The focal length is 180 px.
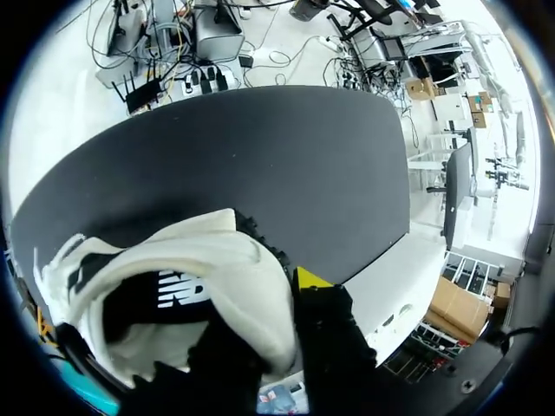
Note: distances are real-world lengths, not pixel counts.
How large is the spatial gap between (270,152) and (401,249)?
1.331ft

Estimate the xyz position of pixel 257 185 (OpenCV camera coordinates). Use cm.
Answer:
(-3.5, -2.7, 25.8)

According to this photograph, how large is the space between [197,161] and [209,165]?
0.018 m

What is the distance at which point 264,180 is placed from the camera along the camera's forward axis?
0.262 m

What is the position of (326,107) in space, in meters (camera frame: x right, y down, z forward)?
(0.080, -0.172, 0.288)

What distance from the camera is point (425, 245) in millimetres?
362

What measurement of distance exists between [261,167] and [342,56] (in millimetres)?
1605

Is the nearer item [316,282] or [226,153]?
[316,282]

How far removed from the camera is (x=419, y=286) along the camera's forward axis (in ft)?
0.859

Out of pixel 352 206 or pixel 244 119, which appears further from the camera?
pixel 352 206

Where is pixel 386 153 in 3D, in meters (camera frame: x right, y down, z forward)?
(0.246, -0.118, 0.368)

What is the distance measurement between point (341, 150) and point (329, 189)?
0.076 metres

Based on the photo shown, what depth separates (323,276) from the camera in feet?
1.093

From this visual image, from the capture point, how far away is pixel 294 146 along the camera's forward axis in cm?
27.3

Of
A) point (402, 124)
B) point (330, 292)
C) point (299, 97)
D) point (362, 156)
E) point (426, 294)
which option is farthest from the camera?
point (402, 124)

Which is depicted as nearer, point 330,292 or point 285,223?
point 330,292

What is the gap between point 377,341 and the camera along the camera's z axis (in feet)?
1.189

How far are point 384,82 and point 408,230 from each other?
153.8 cm

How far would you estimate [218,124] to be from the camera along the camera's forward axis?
8.81 inches

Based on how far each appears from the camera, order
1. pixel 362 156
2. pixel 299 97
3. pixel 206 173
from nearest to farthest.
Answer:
pixel 206 173 → pixel 299 97 → pixel 362 156

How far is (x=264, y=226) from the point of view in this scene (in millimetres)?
270

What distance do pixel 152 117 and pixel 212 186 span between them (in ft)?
0.452

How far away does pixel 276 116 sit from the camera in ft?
0.837
